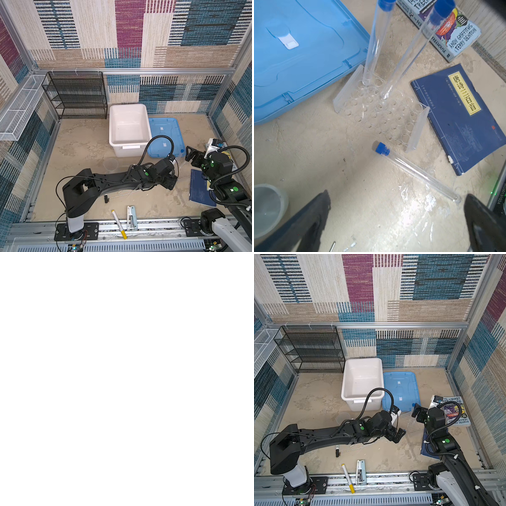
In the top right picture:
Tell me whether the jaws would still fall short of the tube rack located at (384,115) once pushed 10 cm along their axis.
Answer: yes
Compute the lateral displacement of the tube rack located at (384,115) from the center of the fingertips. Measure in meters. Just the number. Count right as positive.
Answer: -0.02
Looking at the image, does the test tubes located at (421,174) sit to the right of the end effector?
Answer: yes
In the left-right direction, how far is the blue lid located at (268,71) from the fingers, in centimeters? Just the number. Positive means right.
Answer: -19
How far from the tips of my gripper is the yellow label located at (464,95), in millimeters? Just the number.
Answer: 270
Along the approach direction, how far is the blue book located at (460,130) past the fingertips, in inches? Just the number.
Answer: 7
